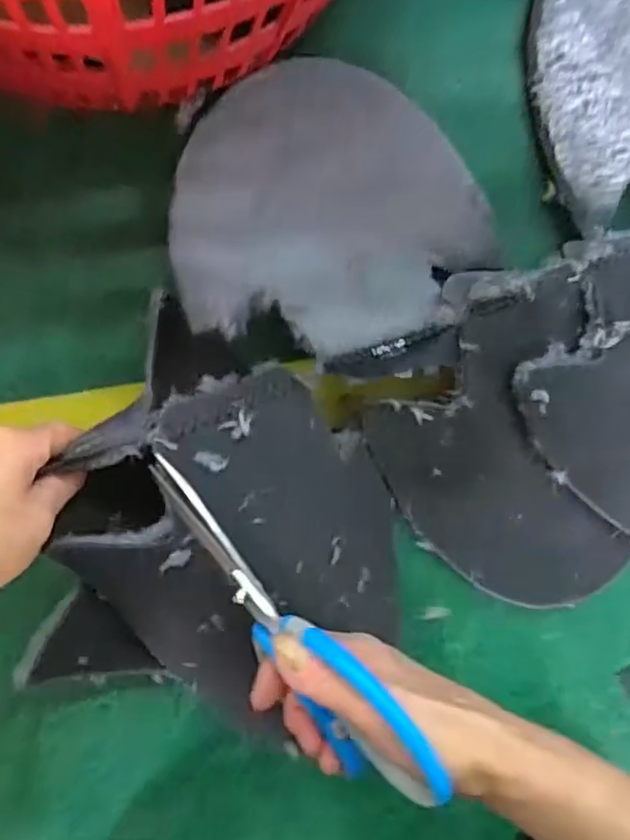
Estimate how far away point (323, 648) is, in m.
0.291
